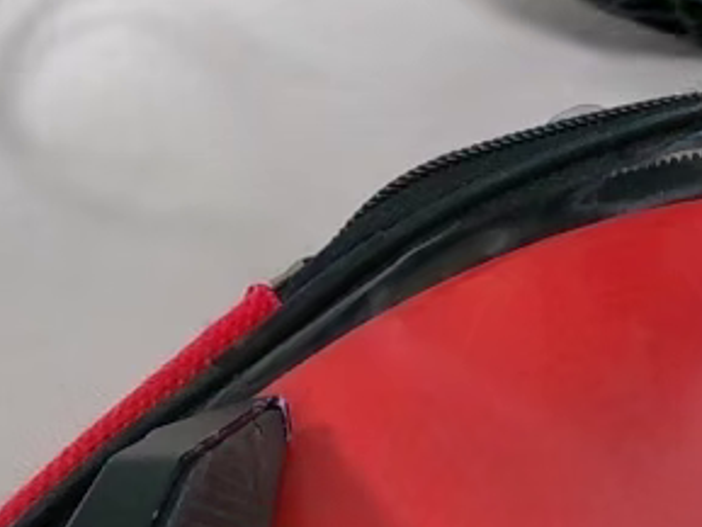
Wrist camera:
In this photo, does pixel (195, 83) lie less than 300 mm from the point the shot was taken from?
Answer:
yes
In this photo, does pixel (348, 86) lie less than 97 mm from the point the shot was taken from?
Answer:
no
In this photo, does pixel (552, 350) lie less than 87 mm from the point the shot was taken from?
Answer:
no
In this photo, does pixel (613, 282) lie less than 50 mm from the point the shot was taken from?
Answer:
no
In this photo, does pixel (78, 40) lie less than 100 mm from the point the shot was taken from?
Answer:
no
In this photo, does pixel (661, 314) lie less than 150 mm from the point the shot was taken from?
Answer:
yes
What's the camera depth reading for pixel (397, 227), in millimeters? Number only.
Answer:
121
